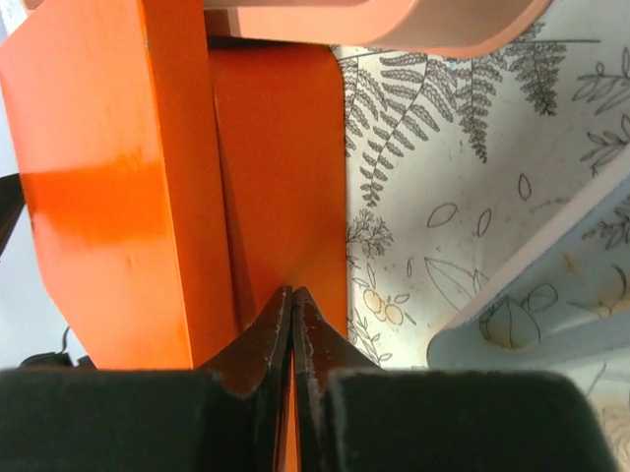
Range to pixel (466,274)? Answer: 12.9 cm.
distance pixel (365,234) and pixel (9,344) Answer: 84.3 cm.
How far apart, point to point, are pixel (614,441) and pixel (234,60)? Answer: 14.1 cm.
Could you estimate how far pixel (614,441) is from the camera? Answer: 11.1 cm.
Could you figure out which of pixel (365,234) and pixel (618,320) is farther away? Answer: Pixel (365,234).
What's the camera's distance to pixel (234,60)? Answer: 11.6 cm.
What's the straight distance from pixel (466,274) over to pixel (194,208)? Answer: 8.2 cm.
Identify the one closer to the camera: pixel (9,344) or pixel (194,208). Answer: Pixel (194,208).
